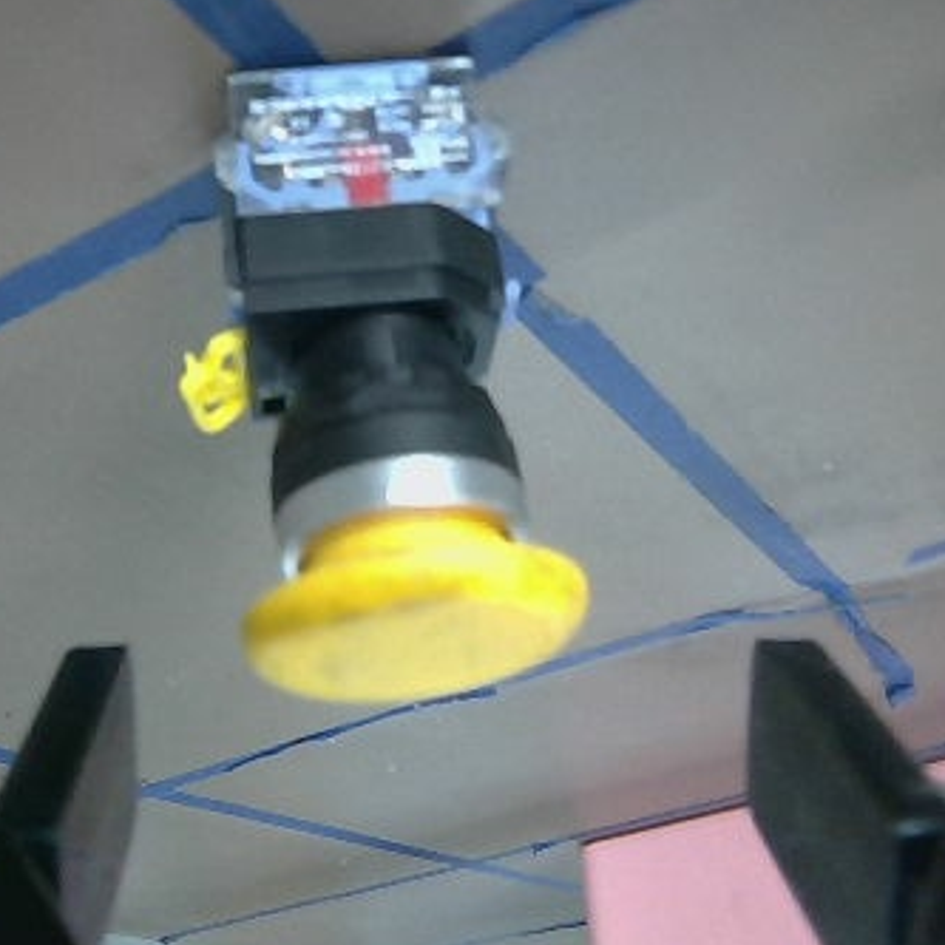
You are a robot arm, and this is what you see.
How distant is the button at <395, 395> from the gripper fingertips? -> Around 0.039 m.
